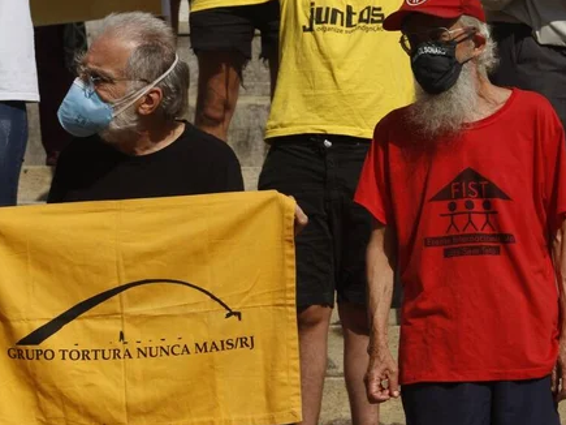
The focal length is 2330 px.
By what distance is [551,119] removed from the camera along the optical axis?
6.42m

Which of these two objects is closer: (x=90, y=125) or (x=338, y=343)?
(x=90, y=125)

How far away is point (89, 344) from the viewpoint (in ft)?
21.2

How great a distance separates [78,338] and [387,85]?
6.84 feet

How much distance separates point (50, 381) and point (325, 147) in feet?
6.35

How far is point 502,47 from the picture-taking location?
912cm

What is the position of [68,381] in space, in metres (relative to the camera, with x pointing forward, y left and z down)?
(6.43, 0.59, 0.46)

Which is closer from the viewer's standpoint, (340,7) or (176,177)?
(176,177)

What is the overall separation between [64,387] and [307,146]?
1.95m

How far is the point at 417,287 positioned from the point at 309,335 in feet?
5.16

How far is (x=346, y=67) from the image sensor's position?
8.07 metres

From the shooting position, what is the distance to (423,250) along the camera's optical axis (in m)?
6.40

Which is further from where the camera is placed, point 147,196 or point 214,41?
point 214,41

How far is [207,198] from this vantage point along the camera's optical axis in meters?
6.43

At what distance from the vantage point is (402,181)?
651 cm

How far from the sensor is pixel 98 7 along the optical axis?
32.7 feet

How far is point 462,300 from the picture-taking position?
6333mm

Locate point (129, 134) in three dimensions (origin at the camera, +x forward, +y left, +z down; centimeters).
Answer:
(645, 42, -21)

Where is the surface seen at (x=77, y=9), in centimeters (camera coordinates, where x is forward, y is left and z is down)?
(1002, 88, -87)

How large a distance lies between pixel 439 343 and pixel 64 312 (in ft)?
3.41

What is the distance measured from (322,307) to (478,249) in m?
1.70
